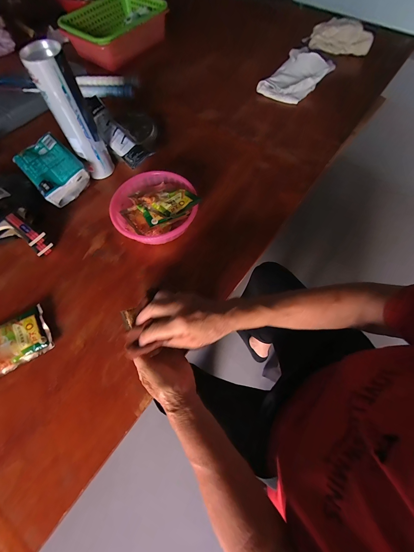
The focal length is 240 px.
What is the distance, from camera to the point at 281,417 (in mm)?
401

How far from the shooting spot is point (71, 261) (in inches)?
19.13

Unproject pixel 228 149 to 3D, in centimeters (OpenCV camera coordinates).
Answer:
(5.2, -30.6, 59.3)

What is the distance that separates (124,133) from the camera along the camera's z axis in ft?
1.806

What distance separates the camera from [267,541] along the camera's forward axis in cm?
24.7

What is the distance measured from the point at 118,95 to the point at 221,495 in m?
0.856

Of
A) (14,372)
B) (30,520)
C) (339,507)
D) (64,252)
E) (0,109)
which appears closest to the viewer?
(339,507)

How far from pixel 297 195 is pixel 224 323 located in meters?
0.374

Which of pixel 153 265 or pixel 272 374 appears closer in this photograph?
pixel 153 265

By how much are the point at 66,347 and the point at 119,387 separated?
117 millimetres

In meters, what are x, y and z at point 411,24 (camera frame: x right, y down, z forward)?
(1.258, -1.546, 1.506)

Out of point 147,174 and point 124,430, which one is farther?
point 147,174

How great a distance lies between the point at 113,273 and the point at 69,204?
0.714 ft

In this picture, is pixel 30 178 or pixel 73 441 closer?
pixel 73 441

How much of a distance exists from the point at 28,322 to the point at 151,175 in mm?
362

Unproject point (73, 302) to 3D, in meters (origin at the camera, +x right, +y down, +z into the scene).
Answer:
(-0.244, 0.049, 0.446)

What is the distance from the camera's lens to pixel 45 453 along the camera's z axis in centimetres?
35.7

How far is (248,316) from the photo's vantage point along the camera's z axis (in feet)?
1.095

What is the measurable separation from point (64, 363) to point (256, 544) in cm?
35.1

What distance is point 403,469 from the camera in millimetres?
178

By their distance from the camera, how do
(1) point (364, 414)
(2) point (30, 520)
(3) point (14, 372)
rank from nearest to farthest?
(1) point (364, 414) < (2) point (30, 520) < (3) point (14, 372)

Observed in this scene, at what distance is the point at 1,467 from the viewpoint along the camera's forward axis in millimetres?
351

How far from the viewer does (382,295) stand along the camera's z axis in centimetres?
30.5
